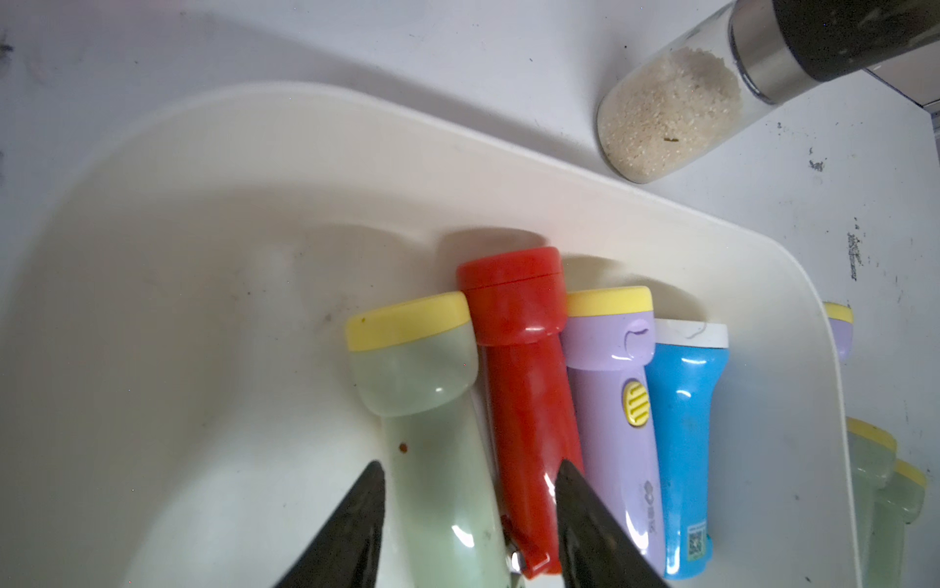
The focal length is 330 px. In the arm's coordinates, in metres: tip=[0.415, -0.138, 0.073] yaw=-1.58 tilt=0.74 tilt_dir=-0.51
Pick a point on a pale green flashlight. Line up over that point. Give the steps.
Pale green flashlight: at (411, 377)
Going straight down, the gripper lands at: (446, 455)
Offset right in the picture ~ -0.012 m
Offset up in the picture ~ 0.024 m
Picture right, in the arm's axes = (cos(yaw), sin(yaw)) = (cos(-1.58), sin(-1.58)) = (-0.009, -1.000)
Picture up, in the arm's axes = (-sin(yaw), cos(yaw)) = (1.000, -0.009)
Move = offset right * picture right + offset up * picture up = -0.012 * (-0.009, -1.000) + 0.024 * (1.000, -0.009) = (0.024, 0.012) m
Goal = tip + move = (0.415, -0.138) + (0.024, 0.012) = (0.439, -0.126) m
Length of the move = sqrt(0.024**2 + 0.012**2) = 0.027 m
Lined up before moving (within 0.02 m)? 0.027 >= 0.02, so no
